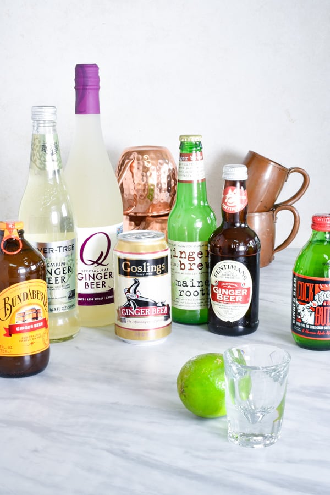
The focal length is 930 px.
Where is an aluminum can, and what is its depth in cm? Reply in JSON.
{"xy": [142, 286], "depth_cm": 105.7}
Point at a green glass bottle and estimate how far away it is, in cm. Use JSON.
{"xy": [190, 235], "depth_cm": 112.3}
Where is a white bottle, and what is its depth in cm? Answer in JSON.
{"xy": [93, 202], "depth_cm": 113.2}
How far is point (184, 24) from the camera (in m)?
1.339
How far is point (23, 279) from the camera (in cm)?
96.9
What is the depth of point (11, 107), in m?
1.334
